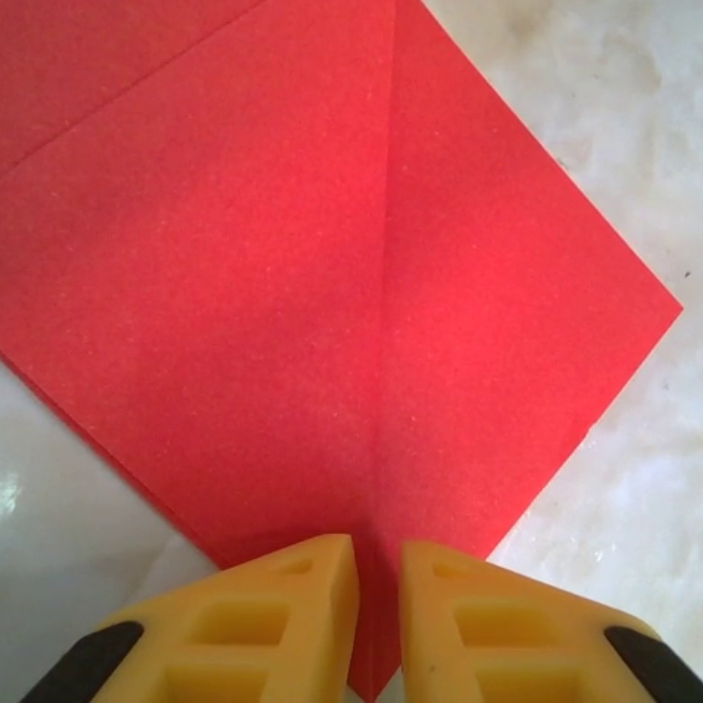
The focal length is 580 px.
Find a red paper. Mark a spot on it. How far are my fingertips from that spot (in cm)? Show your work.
Where the fingertips would meet: at (373, 566), depth ≈ 9.4 cm
Red paper: at (297, 277), depth ≈ 9.3 cm
Forward = object depth - fingertip depth = 9.3 - 9.4 = -0.1 cm
Right of the fingertips ≈ -1.2 cm
Down from the fingertips ≈ -4.7 cm
Straight-line distance = sqrt(forward^2 + right^2 + down^2) = sqrt((-0.1)^2 + (-1.2)^2 + (-4.7)^2) = 4.9 cm
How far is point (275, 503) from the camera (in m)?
0.09
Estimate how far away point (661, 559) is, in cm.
12.1
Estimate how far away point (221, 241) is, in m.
0.09
